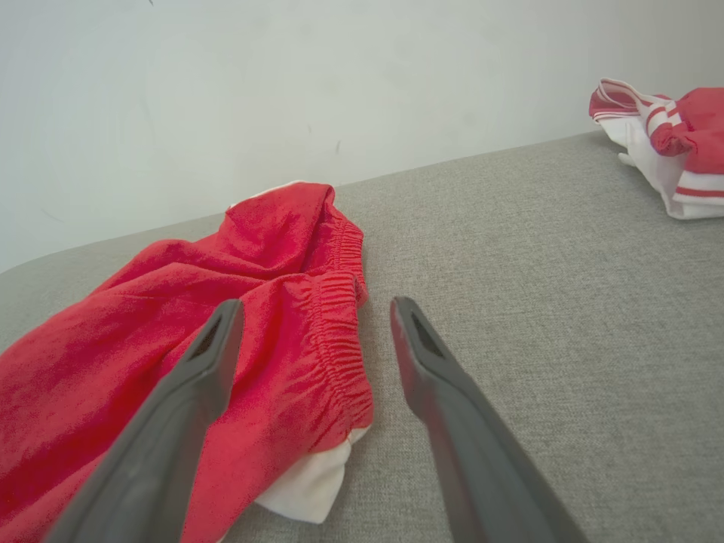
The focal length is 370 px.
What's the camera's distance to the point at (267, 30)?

Around 50.4 cm.

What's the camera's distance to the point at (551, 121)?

Around 53.9 cm.

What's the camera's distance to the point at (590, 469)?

Around 12.9 cm.

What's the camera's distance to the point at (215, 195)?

Around 63.1 cm.

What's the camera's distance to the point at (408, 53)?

Around 51.0 cm.

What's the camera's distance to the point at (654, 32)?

Around 47.9 cm.

